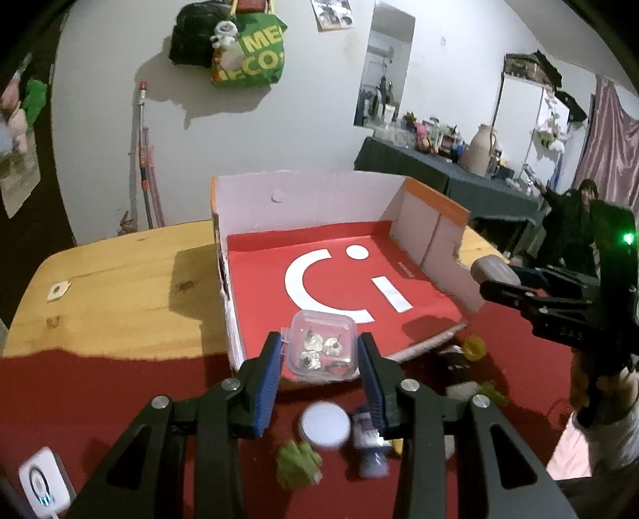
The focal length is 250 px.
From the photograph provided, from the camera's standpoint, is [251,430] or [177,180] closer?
[251,430]

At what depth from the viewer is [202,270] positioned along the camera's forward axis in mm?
304

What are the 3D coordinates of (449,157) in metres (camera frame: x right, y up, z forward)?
(0.838, 0.773, 1.294)

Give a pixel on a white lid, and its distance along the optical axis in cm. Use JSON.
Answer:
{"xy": [326, 424], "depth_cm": 16.4}

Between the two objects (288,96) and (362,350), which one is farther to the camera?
(288,96)

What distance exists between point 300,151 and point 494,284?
1.431m

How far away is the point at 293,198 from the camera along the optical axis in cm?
32.0

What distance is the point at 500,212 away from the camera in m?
1.106

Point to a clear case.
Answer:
(322, 348)

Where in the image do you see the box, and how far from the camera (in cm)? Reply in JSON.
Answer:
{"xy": [320, 200], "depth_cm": 33.6}

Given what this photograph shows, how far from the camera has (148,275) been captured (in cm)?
28.2

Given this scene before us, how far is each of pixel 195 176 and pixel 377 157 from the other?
1.084m

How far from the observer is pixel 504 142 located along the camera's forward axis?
139.0 cm

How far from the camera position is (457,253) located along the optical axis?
11.39 inches

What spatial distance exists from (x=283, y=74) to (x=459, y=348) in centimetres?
146.7

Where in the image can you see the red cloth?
(80, 391)

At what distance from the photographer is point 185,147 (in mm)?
1103

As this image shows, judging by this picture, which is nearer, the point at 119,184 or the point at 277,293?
the point at 277,293

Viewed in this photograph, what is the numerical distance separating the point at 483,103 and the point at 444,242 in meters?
2.095

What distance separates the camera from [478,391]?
18.4cm

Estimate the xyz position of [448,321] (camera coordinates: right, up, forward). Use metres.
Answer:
(0.156, -0.055, 0.265)
